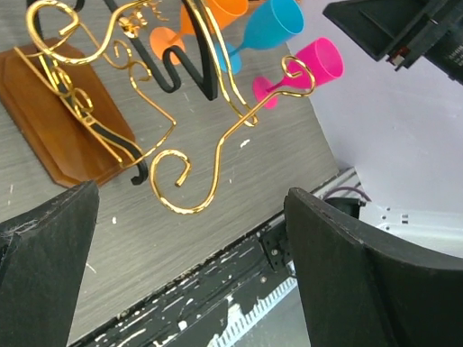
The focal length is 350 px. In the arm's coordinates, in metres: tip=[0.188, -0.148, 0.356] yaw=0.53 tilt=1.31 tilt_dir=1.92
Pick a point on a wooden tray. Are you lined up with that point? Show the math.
Wooden tray: pixel (74, 158)
Spot straight below the gripper: (27, 249)
Gap right in the image: about 0.035 m
Gap up in the image: about 0.117 m
Image right, in the arm's axes = (cos(yaw), sin(yaw)) = (cos(0.53), sin(0.53)) = (0.863, 0.506)
Image up, in the arm's axes = (-sin(yaw), cos(yaw)) = (-0.506, 0.863)
Move = gap right * image right + gap up * image up = 0.035 * (0.863, 0.506) + 0.117 * (-0.506, 0.863) = (-0.029, 0.119) m
New position = tip + move = (0.188, -0.148) + (-0.029, 0.119) = (0.159, -0.029) m
Length of the move = sqrt((-0.029)^2 + 0.119^2) = 0.122 m
Lined up (within 0.02 m)? 0.122 >= 0.02, so no
